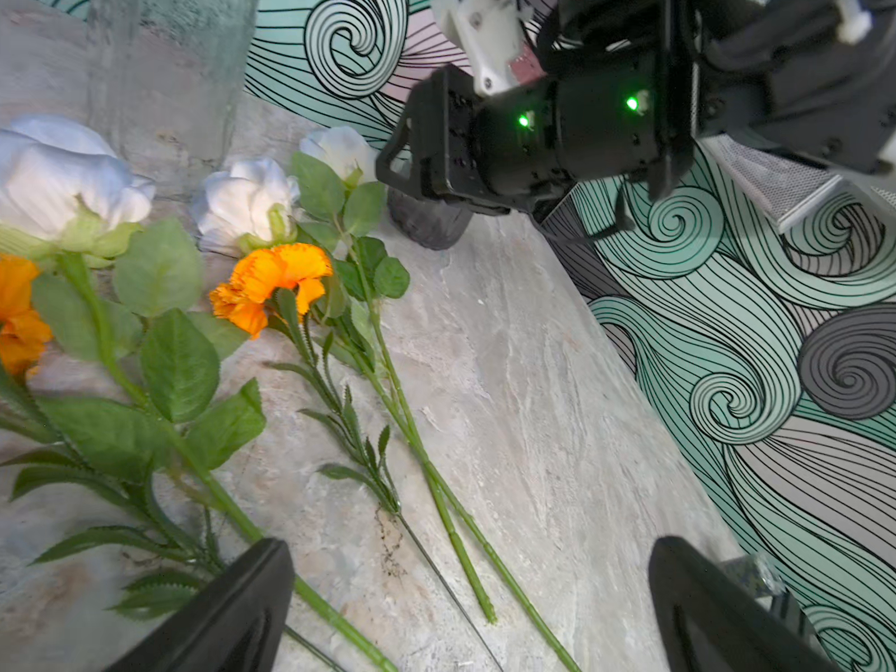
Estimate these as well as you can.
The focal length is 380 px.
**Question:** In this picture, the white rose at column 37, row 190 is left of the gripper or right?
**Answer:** left

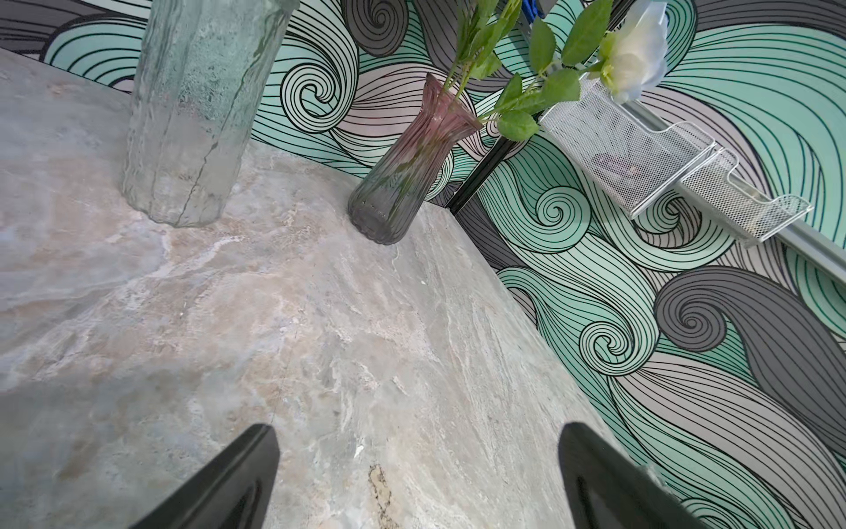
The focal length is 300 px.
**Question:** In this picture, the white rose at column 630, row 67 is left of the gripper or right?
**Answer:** right

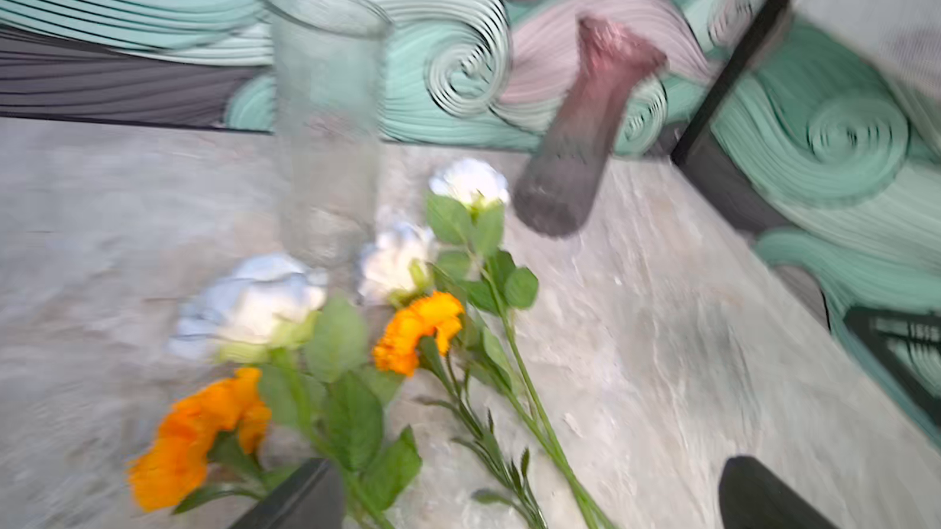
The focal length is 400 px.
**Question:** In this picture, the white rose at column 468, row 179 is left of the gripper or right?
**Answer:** left

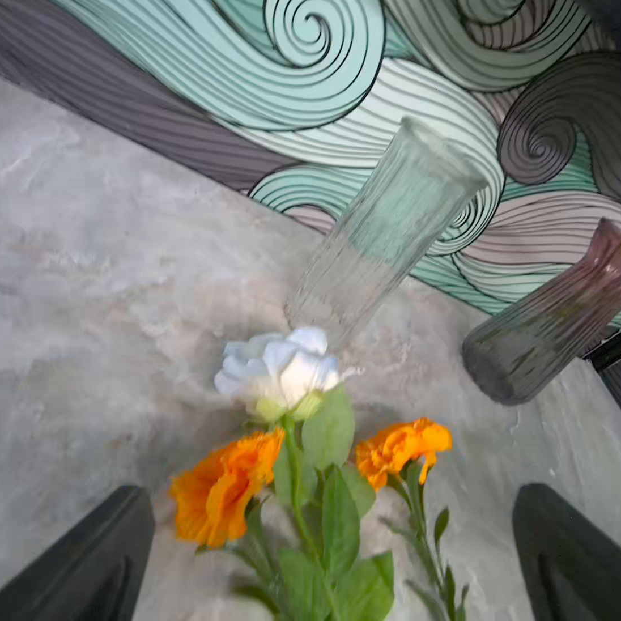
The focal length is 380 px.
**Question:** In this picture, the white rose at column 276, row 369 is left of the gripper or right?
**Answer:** left

